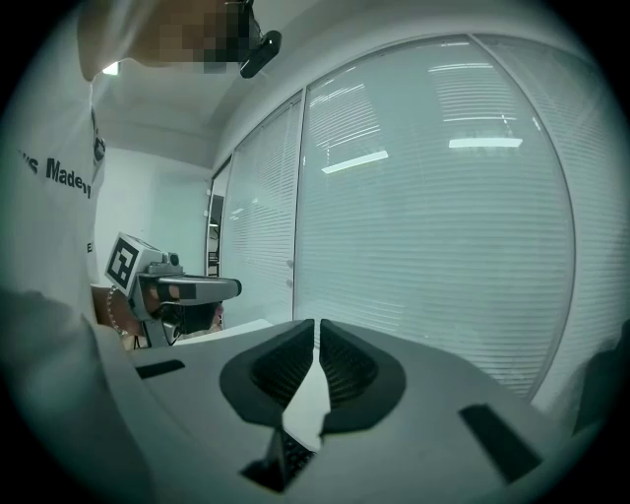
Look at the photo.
camera-to-surface at (255, 156) distance (cm): 98.2
camera depth of the surface at (382, 304) (cm): 44.6
the surface at (347, 149) distance to camera (cm): 51.6
